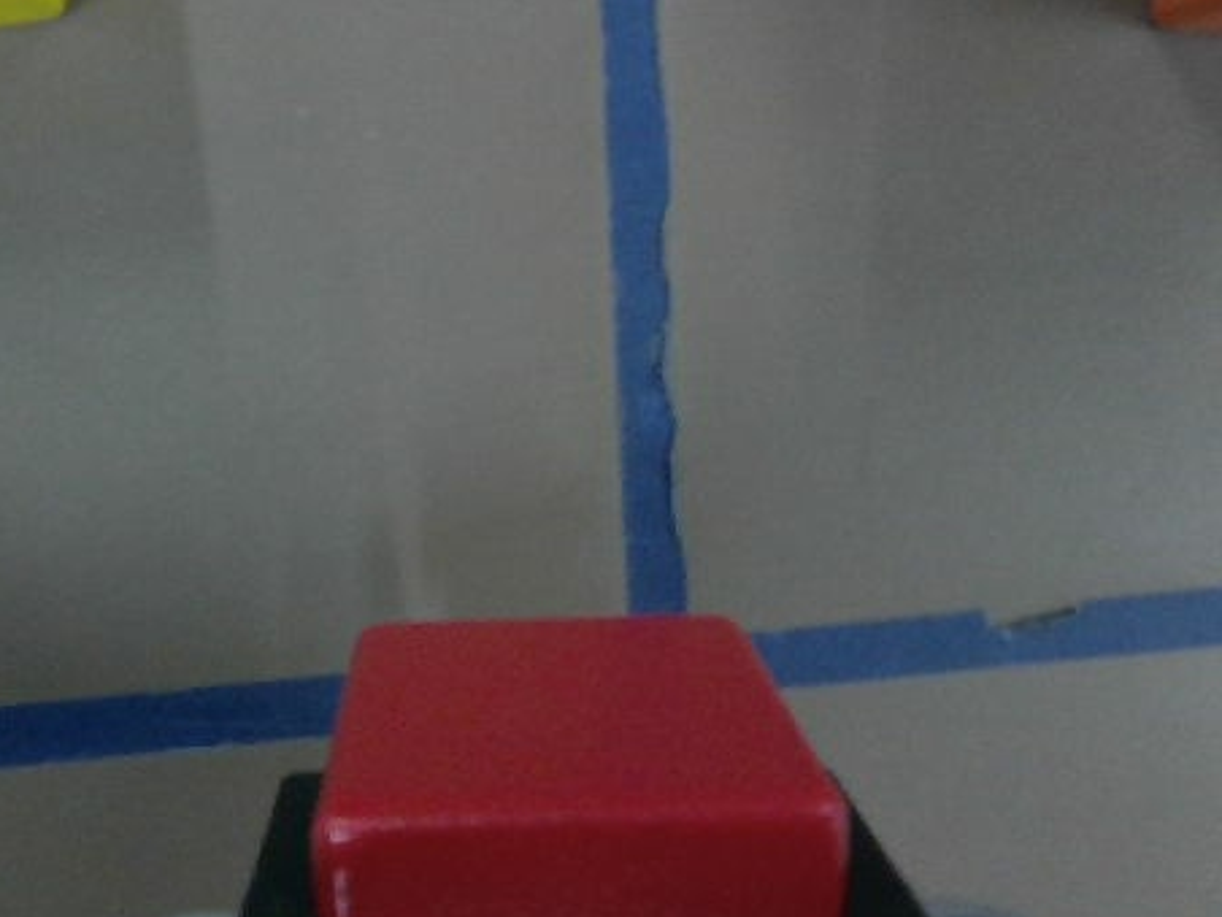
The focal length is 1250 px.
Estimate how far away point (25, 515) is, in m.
0.188
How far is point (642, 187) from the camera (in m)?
0.190
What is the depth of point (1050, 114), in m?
0.194
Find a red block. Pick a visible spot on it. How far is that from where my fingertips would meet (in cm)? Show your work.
Where the fingertips would meet: pixel (553, 839), depth ≈ 16.0 cm
Red block: pixel (585, 818), depth ≈ 11.6 cm
Ahead = object depth - fingertip depth = 11.6 - 16.0 = -4.4 cm
Right of the fingertips ≈ -0.1 cm
Down from the fingertips ≈ -1.8 cm
Straight-line distance = √(ahead² + right² + down²) = √((-4.4)² + (-0.1)² + (-1.8)²) = 4.8 cm
